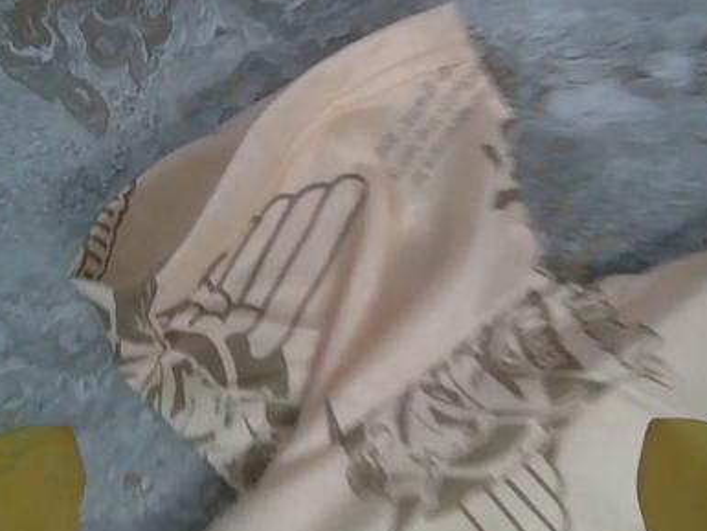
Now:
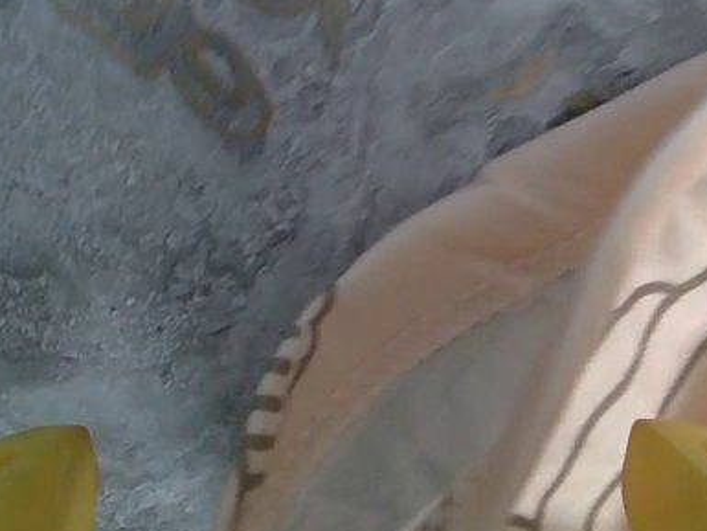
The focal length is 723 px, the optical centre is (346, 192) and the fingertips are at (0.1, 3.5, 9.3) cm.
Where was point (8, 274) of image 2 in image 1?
out of view
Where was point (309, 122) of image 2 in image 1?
[128, 116]
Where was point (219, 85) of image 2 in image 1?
[83, 102]
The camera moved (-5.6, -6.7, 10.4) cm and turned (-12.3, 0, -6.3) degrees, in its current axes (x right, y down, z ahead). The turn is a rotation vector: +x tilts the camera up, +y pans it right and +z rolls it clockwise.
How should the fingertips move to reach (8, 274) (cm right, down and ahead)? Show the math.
In image 1: out of view, so can't triangulate
Depth ≈ 10.2 cm
Right of the camera = (x − centre x) × depth / focal length = (8 − 346) × 10.2 / 723 = -4.8 cm
Down from the camera = (y − centre y) × depth / focal length = (274 − 192) × 10.2 / 723 = 1.2 cm
From the fingertips = (right, down, depth) − fingertips = (-4.8, 1.2, 10.2) − (0.1, 3.5, 9.3) = (-4.9, -2.3, 0.9) cm
Between the fingers? no
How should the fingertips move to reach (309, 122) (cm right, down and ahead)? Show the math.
In image 1: (128, 116)
Lens distortion: small
Corrected for the turn = (128, 116) rotated by (12.3, 0, 6.3) degrees = (136, -72)
Disparity in y = -72 − 122 = -194 px
Pixels from centre = -72 − 192 = -264 px
Depth = (focal length × move down − pixels from centre × move ahead) / disparity = (723 × (-6.7) − (-264) × 10.4) / (-194) = (-4844.1 − (-2745.6)) / (-194) = -2098.5 / (-194) = 10.8 cm
Right of the camera = (x − centre x) × depth / focal length = (309 − 346) × 10.8 / 723 = -0.6 cm
Down from the camera = (y − centre y) × depth / focal length = (122 − 192) × 10.8 / 723 = -1.0 cm
From the fingertips = (right, down, depth) − fingertips = (-0.6, -1.0, 10.8) − (0.1, 3.5, 9.3) = (-0.7, -4.5, 1.5) cm
Between the fingers? no
